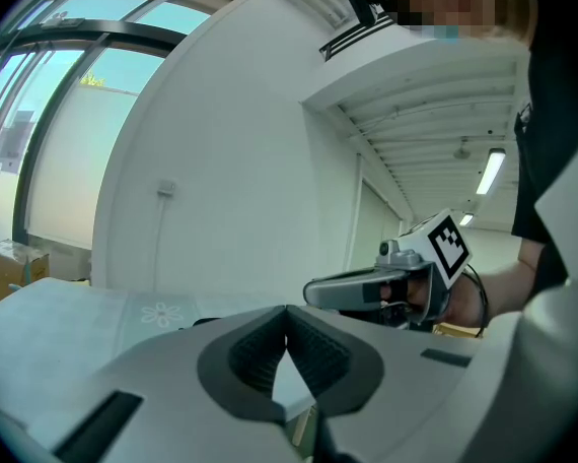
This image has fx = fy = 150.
Prompt: Estimate depth: the surface at (x=380, y=158).
Options: 146 cm | 220 cm
Response: 220 cm

Prompt: Estimate depth: the surface at (x=245, y=170).
Options: 217 cm | 100 cm
Response: 100 cm

Prompt: Estimate depth: the surface at (x=356, y=145).
Options: 275 cm | 77 cm | 180 cm | 118 cm
Response: 180 cm

